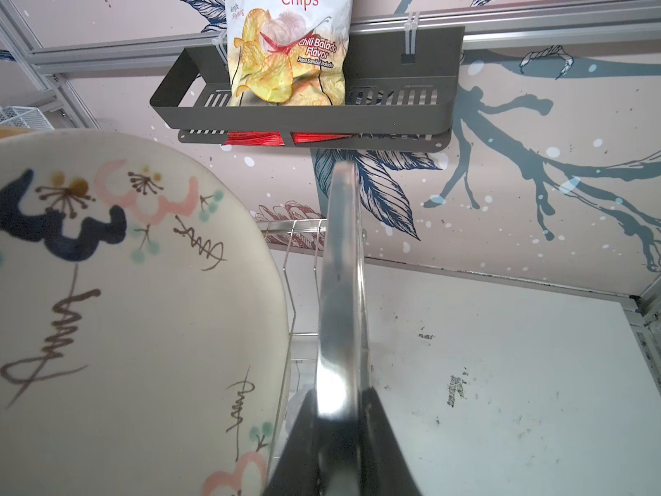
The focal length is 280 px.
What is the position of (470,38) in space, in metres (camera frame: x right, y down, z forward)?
(0.166, -0.232, 0.319)

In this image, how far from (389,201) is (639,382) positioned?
47.3 cm

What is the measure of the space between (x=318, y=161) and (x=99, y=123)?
54.0cm

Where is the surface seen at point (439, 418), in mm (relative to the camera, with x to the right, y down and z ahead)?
(166, 240, 417)

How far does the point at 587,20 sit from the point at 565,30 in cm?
1.8

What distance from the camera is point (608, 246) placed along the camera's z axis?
0.469 meters

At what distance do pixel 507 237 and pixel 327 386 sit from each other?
574mm

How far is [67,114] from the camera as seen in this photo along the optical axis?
635 millimetres

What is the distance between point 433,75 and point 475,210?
25.7 centimetres

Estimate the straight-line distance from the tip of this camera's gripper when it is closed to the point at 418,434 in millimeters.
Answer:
396

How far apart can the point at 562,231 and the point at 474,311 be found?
0.203 m

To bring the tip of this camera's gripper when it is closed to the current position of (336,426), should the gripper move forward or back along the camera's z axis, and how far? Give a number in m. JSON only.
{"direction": "back", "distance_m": 0.023}

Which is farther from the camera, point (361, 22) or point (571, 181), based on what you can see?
point (571, 181)

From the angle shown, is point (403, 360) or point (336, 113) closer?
point (336, 113)

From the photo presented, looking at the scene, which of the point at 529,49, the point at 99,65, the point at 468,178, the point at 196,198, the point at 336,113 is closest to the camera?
the point at 196,198

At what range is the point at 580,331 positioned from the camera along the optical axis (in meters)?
0.469

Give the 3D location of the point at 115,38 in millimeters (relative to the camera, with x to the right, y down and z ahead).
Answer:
(-392, -358, 520)

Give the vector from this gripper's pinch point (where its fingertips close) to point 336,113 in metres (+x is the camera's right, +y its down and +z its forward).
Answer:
(0.005, -0.189, 0.213)

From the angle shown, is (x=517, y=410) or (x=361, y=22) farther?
(x=517, y=410)

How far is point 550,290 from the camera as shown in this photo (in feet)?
1.776

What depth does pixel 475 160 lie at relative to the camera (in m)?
0.460

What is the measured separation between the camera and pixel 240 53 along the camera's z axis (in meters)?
0.363

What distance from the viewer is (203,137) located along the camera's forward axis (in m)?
0.410

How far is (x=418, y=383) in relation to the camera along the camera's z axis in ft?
1.488

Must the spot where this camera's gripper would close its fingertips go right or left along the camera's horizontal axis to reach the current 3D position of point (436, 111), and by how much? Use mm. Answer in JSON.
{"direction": "right", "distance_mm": 103}

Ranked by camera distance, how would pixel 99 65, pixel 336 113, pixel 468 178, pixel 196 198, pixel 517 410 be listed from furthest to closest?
pixel 99 65 → pixel 468 178 → pixel 517 410 → pixel 336 113 → pixel 196 198

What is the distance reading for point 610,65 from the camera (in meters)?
0.325
